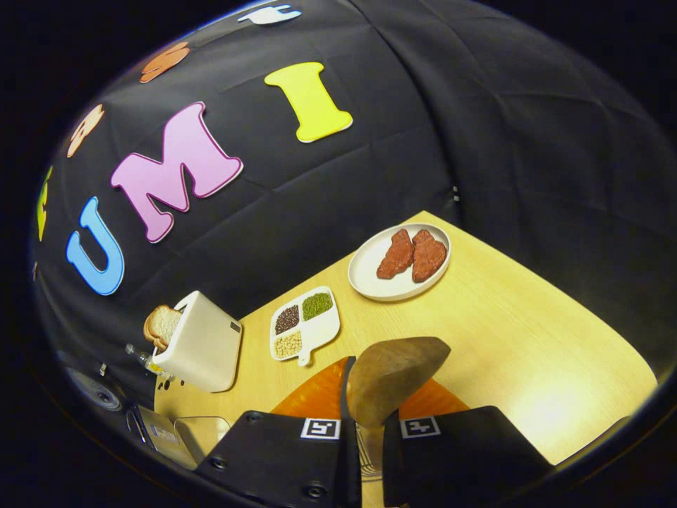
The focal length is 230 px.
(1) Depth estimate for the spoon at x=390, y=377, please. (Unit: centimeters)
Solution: Approximately 6.7 cm.
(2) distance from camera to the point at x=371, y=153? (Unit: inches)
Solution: Approximately 22.6 in.
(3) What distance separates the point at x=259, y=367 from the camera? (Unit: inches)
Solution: Approximately 14.4 in.
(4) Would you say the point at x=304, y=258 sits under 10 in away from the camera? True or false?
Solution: False.
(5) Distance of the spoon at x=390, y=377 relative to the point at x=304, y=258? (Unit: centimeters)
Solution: Approximately 58.4 cm.
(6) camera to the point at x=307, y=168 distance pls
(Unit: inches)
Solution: Approximately 21.5 in.
